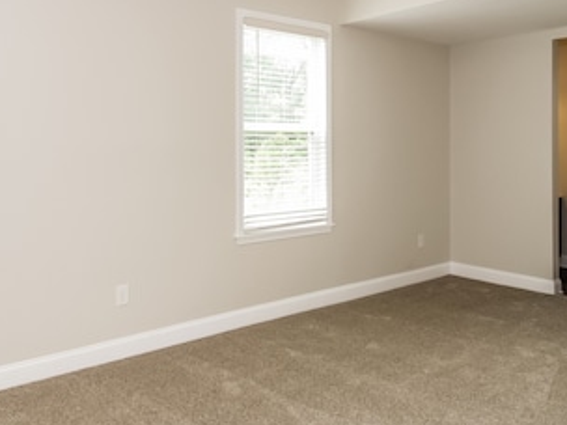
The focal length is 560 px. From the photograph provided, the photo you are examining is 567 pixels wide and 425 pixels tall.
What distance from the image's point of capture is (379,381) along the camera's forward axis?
3.24 m

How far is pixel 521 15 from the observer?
4.37 meters

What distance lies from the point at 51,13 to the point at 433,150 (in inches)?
150

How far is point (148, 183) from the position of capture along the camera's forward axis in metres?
3.53

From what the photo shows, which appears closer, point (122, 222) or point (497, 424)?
point (497, 424)

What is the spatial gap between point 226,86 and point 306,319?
181cm

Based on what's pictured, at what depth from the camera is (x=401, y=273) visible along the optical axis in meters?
5.39

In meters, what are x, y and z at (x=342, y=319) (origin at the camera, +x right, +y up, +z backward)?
(0.42, -0.77, -4.35)

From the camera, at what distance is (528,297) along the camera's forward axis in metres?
5.02

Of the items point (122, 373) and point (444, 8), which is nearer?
point (122, 373)

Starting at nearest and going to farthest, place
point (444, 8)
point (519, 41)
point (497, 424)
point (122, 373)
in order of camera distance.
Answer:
1. point (497, 424)
2. point (122, 373)
3. point (444, 8)
4. point (519, 41)

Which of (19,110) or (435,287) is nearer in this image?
(19,110)

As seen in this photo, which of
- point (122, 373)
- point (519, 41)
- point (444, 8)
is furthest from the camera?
point (519, 41)

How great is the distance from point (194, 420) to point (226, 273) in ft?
4.55

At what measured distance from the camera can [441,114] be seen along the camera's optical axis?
5615 millimetres

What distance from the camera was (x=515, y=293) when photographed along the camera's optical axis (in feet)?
16.9

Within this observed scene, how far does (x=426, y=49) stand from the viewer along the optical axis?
212 inches

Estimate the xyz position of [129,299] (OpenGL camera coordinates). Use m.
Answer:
(-0.96, -0.53, -3.52)

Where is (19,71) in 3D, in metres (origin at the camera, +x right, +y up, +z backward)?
(-1.43, 0.76, -2.90)

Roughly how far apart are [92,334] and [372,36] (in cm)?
331

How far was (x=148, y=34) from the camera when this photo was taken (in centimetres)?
341

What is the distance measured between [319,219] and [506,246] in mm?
1960

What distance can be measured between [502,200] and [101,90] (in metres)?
3.84
